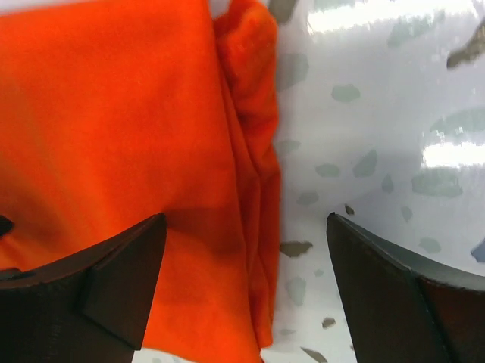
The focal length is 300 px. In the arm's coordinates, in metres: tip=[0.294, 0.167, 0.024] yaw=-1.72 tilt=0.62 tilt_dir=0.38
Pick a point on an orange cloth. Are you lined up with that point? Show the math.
Orange cloth: pixel (139, 110)
Where the gripper would land if lowered vertically: (245, 221)
Error right in the picture ≈ -0.040 m
Error up in the picture ≈ 0.056 m
Picture right, in the arm's axes = (cos(yaw), sin(yaw)) = (cos(-1.72), sin(-1.72)) = (-0.149, -0.989)
Picture up, in the arm's axes = (-sin(yaw), cos(yaw)) = (0.989, -0.149)
Move = error right × picture right + error up × picture up = -0.040 × (-0.149, -0.989) + 0.056 × (0.989, -0.149) = (0.061, 0.031) m
Goal = tip + move = (0.294, 0.167) + (0.061, 0.031) = (0.355, 0.198) m
Distance to move = √(0.061² + 0.031²) = 0.068 m
Lined up (within 0.02 m)? 0.068 ≥ 0.02, so no
